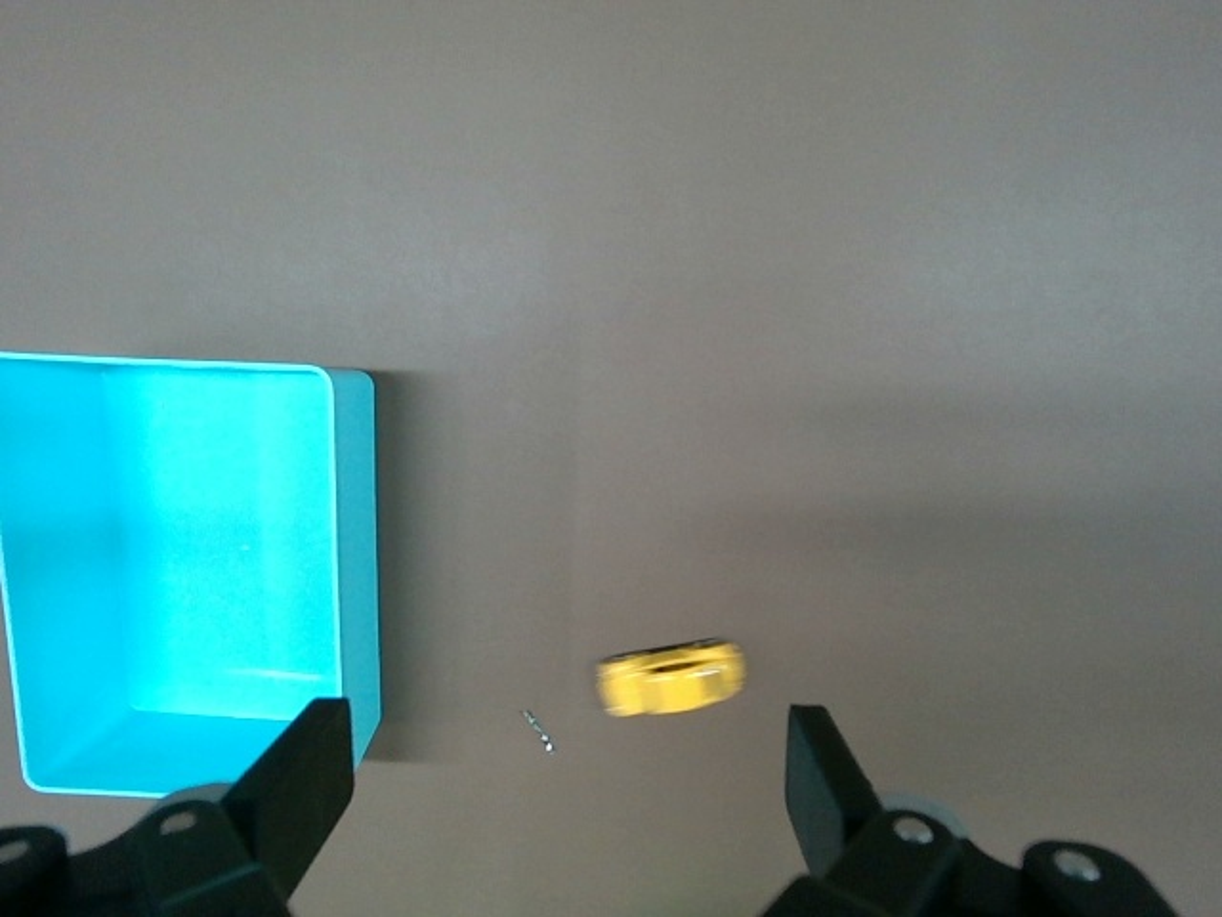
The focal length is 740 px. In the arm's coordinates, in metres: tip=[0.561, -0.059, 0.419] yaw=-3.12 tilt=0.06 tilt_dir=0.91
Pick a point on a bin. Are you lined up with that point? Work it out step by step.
Bin: at (356, 554)
Where the gripper would land: (624, 472)
Error right in the image: about -0.200 m
Error up in the image: about -0.051 m
Image right, in the arm's axes = (cos(yaw), sin(yaw)) = (cos(-3.12), sin(-3.12)) = (-1.000, -0.022)
Image up, in the arm's axes = (-sin(yaw), cos(yaw)) = (0.022, -1.000)
Move = error right * image right + error up * image up = -0.200 * (-1.000, -0.022) + (-0.051) * (0.022, -1.000) = (0.199, 0.055) m
Goal = tip + move = (0.561, -0.059) + (0.199, 0.055) = (0.760, -0.004) m
Length of the move = sqrt(0.199^2 + 0.055^2) = 0.206 m
Lined up (within 0.02 m)? 0.206 >= 0.02, so no
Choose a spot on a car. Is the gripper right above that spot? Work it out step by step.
Car: at (671, 681)
Where the gripper would land: (624, 472)
Error right in the image: about 0.034 m
Error up in the image: about -0.163 m
Image right, in the arm's axes = (cos(yaw), sin(yaw)) = (cos(-3.12), sin(-3.12)) = (-1.000, -0.022)
Image up, in the arm's axes = (-sin(yaw), cos(yaw)) = (0.022, -1.000)
Move = error right * image right + error up * image up = 0.034 * (-1.000, -0.022) + (-0.163) * (0.022, -1.000) = (-0.038, 0.162) m
Goal = tip + move = (0.561, -0.059) + (-0.038, 0.162) = (0.523, 0.103) m
Length of the move = sqrt((-0.038)^2 + 0.162^2) = 0.166 m
Lined up (within 0.02 m)? 0.166 >= 0.02, so no
